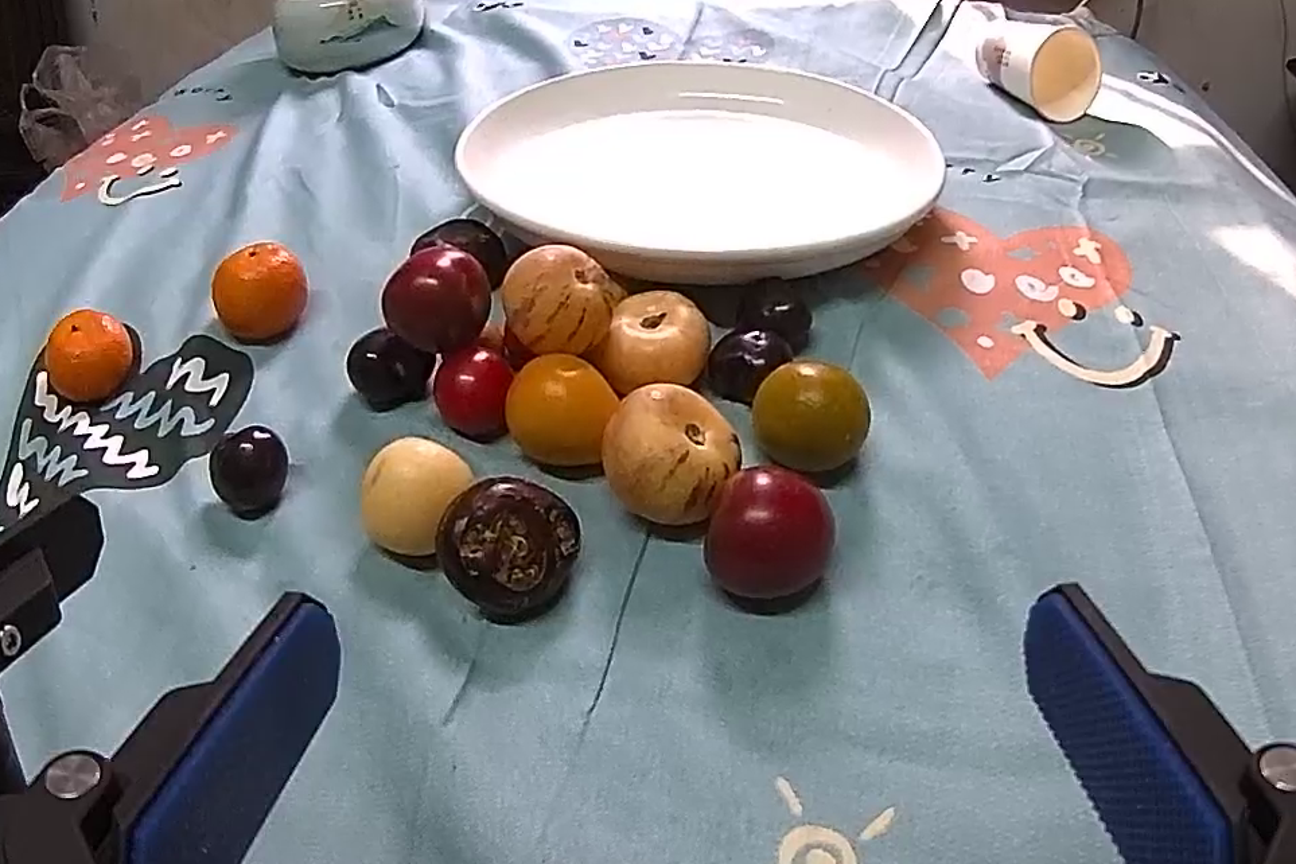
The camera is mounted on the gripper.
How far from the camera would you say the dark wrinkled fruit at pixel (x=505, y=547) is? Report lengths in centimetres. Depth: 23.2 cm.
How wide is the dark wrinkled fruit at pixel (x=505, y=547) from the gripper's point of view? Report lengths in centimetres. Around 4.2 cm across.
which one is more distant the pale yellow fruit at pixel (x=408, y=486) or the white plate It would be the white plate.
